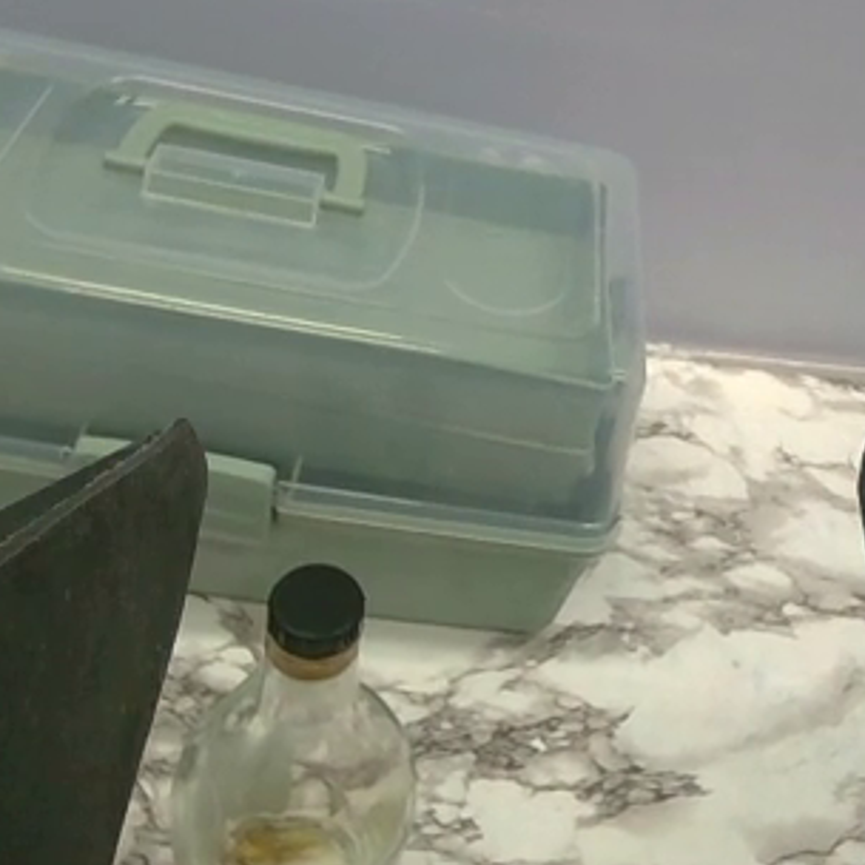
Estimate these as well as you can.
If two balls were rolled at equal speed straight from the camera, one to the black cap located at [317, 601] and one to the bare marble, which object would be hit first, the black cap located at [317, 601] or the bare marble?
The black cap
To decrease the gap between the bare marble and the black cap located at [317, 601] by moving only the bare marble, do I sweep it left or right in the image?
Left
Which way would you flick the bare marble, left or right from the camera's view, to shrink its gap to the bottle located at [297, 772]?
Left
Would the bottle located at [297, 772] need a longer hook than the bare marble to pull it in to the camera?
No
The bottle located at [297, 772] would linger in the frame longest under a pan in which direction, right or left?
Left
